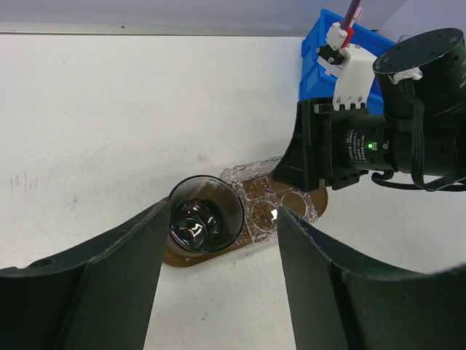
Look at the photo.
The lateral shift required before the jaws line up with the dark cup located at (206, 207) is 2.7 cm to the left.
